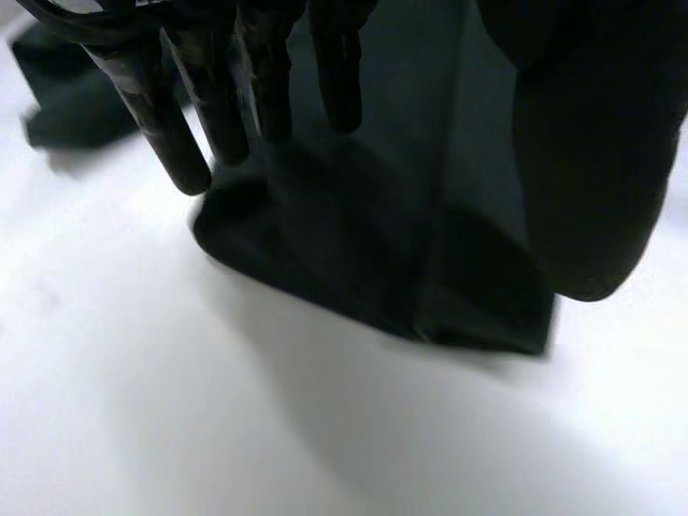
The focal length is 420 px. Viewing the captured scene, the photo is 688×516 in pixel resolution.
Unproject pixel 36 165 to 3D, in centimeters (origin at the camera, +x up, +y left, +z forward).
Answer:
(7.5, 23.8, 32.2)

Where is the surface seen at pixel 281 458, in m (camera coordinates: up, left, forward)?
(-0.087, 0.028, 0.185)

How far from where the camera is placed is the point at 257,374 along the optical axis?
203mm

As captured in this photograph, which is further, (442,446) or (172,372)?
(172,372)

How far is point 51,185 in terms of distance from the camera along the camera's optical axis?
0.997 ft

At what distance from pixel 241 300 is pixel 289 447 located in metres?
0.080

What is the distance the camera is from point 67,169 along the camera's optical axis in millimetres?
307

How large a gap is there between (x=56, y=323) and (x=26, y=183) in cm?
14.6

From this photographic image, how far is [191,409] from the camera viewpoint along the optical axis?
0.201 m

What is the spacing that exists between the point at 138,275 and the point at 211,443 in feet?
0.339

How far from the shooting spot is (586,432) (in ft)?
0.571

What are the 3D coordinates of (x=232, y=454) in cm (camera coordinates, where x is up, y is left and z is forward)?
(-8.6, 5.0, 18.8)

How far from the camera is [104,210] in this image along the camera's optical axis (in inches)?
10.71

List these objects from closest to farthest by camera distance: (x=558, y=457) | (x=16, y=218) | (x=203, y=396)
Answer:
1. (x=558, y=457)
2. (x=203, y=396)
3. (x=16, y=218)

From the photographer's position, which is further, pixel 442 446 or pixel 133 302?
pixel 133 302

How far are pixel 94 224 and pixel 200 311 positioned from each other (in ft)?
0.353

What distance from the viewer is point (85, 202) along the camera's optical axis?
0.281 metres

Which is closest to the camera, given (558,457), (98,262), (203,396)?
(558,457)

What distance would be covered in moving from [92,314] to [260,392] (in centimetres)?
10.7

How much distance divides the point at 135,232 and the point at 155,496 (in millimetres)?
146

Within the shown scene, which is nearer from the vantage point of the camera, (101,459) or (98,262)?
(101,459)

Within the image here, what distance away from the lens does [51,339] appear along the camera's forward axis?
8.96 inches

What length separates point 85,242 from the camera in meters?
0.261
